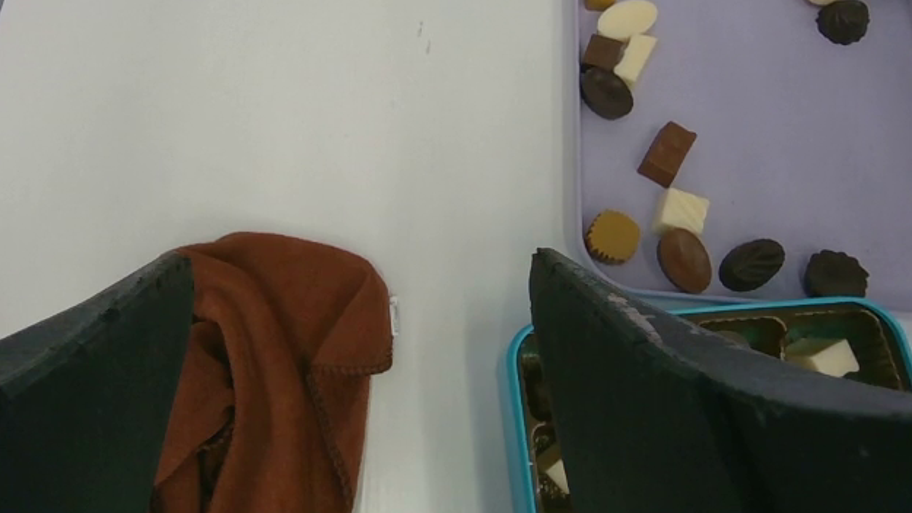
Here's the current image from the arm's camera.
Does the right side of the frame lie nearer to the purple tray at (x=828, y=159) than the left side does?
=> yes
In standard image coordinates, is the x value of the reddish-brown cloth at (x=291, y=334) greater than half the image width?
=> no
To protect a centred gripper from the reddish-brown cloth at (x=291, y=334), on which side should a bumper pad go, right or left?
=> left
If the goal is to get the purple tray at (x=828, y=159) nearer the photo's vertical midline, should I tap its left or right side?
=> right
